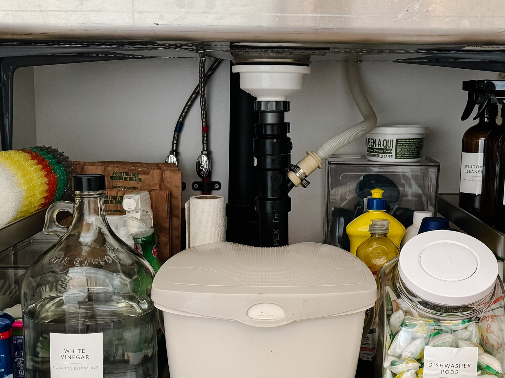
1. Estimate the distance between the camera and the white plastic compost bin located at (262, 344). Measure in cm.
From where the picture was taken, the white plastic compost bin located at (262, 344) is about 103.6cm away.
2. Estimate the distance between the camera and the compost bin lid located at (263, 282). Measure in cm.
From where the picture was taken, the compost bin lid located at (263, 282) is about 104.6cm away.
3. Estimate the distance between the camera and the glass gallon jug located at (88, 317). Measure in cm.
From where the picture was taken, the glass gallon jug located at (88, 317) is about 109.0cm away.
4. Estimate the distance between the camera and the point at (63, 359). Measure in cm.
From where the picture was taken, the point at (63, 359) is about 105.5cm away.
